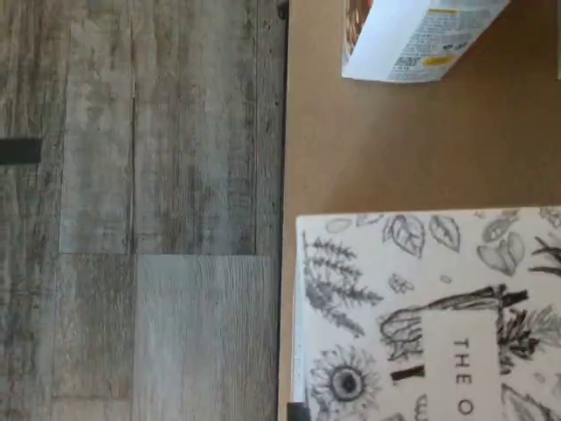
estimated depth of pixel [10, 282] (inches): 14.3
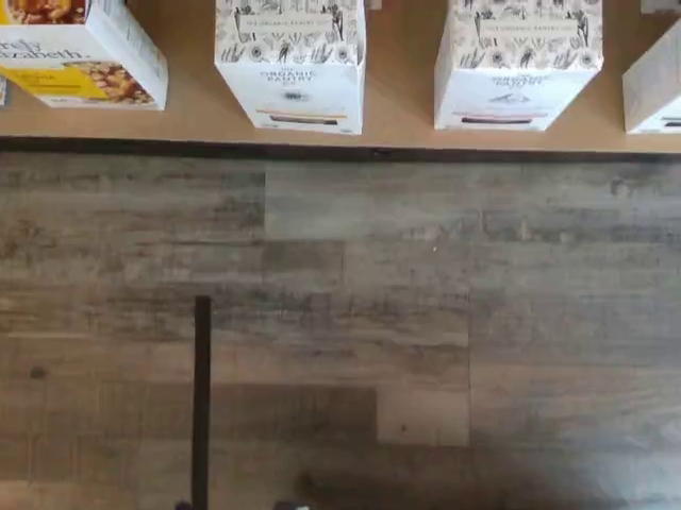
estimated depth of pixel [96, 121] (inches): 28.4
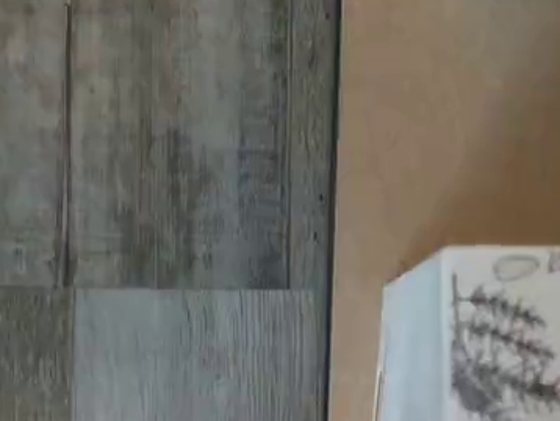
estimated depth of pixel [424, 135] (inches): 11.8
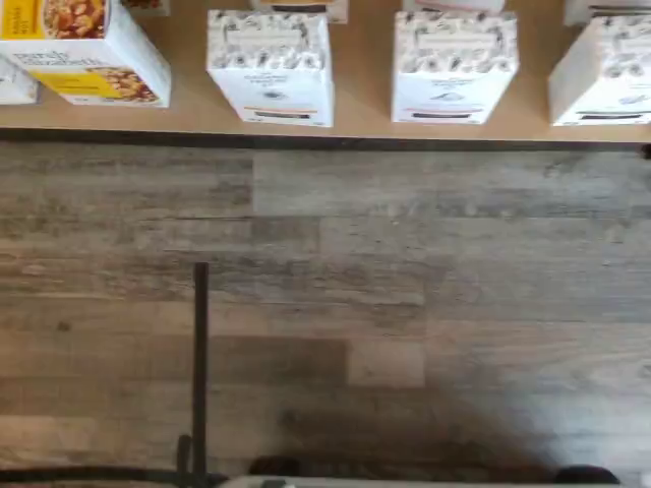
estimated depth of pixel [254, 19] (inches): 25.0
